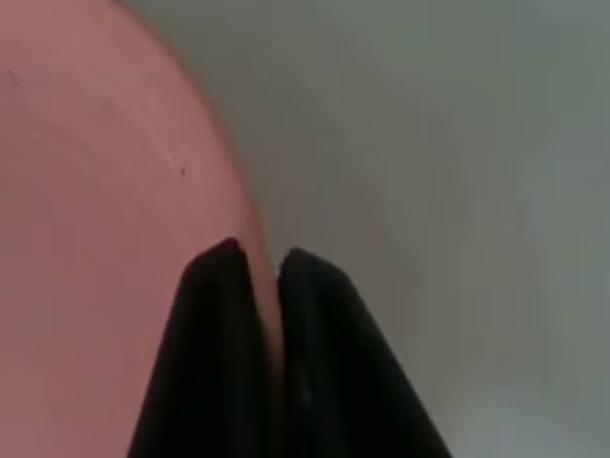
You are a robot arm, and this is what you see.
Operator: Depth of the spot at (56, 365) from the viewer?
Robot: 14.8 cm
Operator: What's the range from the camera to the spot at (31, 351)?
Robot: 15.1 cm
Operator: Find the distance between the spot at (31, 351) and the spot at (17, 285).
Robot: 1.2 cm
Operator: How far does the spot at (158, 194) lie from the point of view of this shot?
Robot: 13.9 cm
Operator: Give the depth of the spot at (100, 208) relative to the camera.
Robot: 14.7 cm
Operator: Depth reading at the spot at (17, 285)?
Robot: 15.4 cm
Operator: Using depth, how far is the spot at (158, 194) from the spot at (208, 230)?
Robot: 1.4 cm
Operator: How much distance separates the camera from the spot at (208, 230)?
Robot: 12.9 cm
